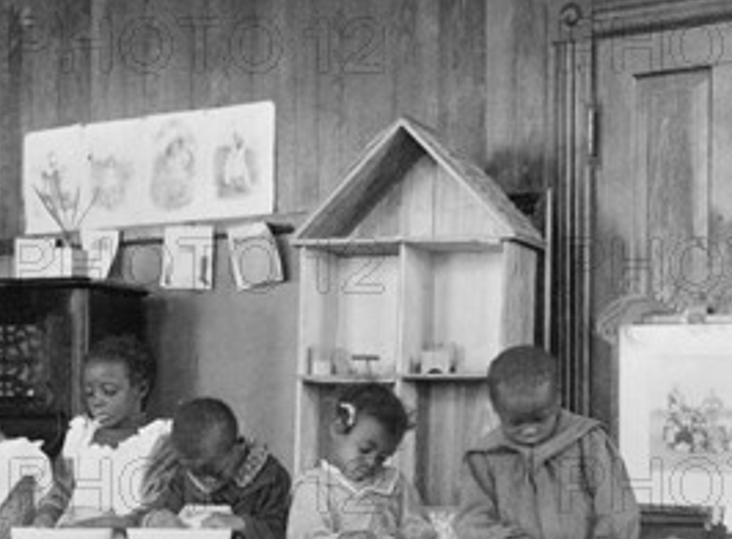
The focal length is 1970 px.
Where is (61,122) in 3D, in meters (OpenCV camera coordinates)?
(-1.20, -0.58, 7.79)

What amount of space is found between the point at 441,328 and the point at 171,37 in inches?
69.8

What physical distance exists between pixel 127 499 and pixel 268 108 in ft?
6.93

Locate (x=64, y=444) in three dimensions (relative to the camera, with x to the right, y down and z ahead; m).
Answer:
(-0.98, 0.57, 6.36)

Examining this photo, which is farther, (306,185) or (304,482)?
(306,185)

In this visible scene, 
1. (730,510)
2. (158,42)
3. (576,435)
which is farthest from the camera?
(158,42)

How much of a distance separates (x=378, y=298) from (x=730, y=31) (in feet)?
4.70

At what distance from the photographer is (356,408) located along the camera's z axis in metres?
5.16

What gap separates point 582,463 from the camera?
494 centimetres

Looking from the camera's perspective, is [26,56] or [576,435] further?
[26,56]

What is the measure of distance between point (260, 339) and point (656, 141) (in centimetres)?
160

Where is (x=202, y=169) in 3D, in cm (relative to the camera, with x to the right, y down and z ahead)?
(-61, -37, 730)

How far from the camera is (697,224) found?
20.4 feet

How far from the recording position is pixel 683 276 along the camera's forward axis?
6.21m

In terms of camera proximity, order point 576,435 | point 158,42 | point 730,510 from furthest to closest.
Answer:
point 158,42 > point 730,510 > point 576,435

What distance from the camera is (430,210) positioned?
21.6 ft

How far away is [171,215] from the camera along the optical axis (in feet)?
24.1

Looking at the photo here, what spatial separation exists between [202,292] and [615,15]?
182 centimetres

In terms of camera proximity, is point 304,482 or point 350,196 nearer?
point 304,482

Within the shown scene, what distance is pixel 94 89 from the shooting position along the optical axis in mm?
7715

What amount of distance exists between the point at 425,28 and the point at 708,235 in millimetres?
1291

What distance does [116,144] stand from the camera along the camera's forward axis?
7576 millimetres

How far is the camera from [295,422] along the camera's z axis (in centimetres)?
666
